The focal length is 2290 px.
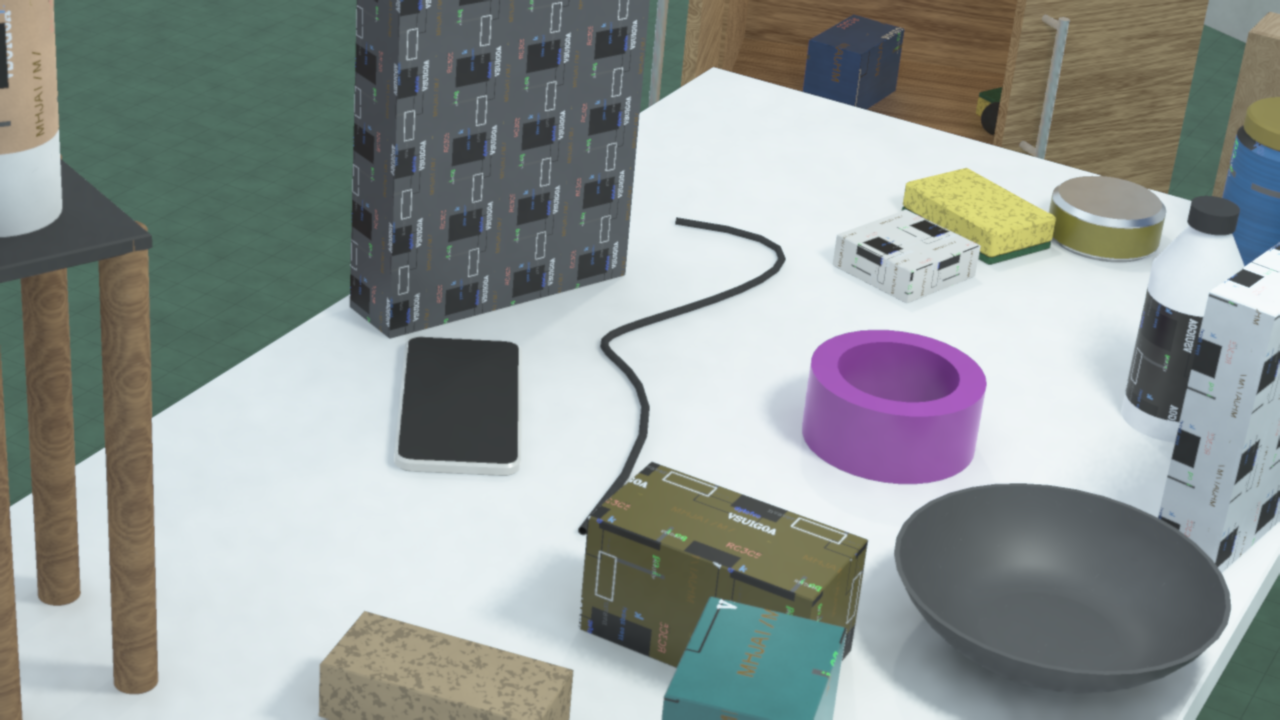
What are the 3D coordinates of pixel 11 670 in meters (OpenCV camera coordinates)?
(-0.301, 0.149, 1.095)

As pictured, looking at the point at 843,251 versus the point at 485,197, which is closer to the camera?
the point at 485,197

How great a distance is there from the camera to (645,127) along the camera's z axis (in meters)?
1.84

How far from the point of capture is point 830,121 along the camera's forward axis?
1.88m

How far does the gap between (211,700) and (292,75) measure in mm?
3215

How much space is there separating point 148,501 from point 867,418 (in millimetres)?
462

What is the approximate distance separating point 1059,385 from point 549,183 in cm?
36.4

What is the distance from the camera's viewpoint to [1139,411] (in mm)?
1465

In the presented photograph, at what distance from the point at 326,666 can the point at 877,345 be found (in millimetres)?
468

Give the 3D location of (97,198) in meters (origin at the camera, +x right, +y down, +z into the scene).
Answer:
(-0.252, -0.075, 1.062)

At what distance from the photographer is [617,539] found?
1192 millimetres

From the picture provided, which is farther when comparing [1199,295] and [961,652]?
[1199,295]

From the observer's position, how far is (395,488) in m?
1.34

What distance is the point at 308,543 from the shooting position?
128.1cm

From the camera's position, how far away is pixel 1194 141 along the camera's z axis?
4340mm

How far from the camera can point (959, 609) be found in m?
1.27

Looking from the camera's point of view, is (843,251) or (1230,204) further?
(843,251)
